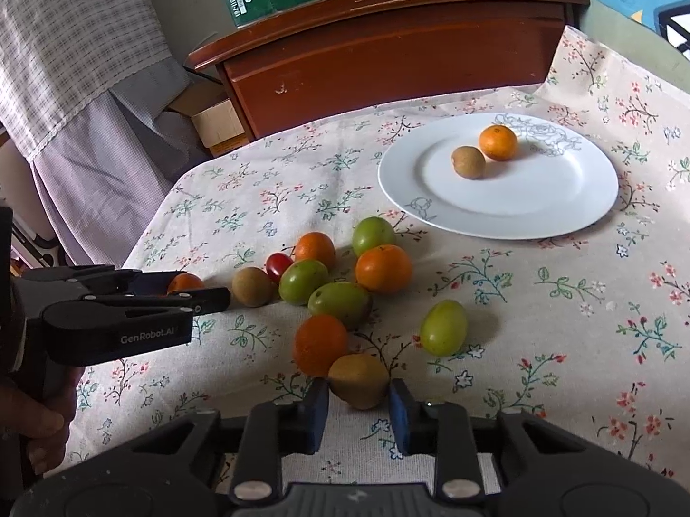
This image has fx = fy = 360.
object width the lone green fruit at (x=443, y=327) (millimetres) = 23
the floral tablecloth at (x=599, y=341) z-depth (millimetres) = 156
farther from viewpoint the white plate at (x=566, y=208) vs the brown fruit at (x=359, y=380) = white plate
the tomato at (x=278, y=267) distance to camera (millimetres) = 241
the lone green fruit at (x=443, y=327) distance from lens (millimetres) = 169
